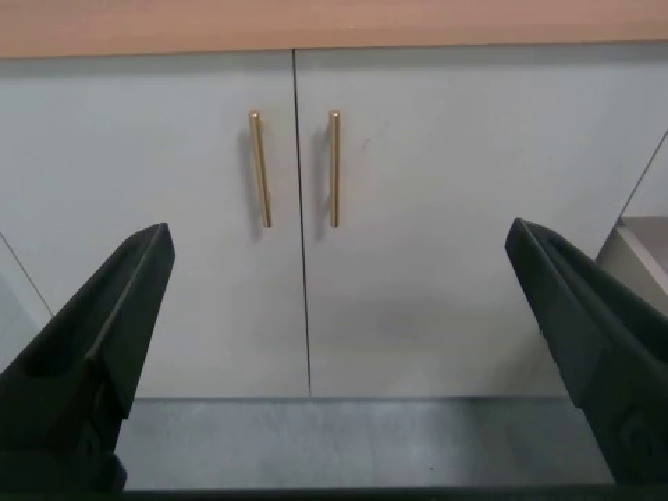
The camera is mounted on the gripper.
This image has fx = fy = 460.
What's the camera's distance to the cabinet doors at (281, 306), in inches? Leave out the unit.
26.4
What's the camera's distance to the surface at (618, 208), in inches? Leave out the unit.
22.9
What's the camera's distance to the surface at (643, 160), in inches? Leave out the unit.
21.1
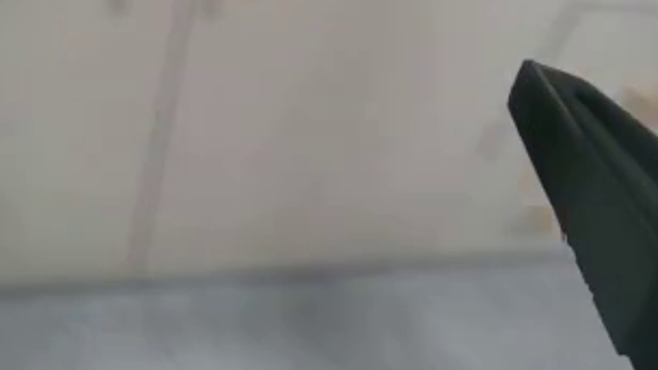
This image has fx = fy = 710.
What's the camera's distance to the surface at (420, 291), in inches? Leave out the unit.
45.3
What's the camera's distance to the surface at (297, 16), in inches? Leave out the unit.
25.2
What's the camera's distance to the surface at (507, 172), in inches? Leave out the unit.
37.9
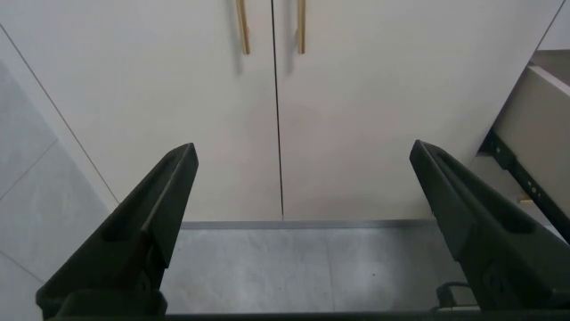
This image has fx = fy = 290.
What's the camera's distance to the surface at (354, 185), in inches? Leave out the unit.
25.6
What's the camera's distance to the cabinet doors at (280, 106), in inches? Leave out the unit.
20.0
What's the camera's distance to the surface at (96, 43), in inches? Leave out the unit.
16.9
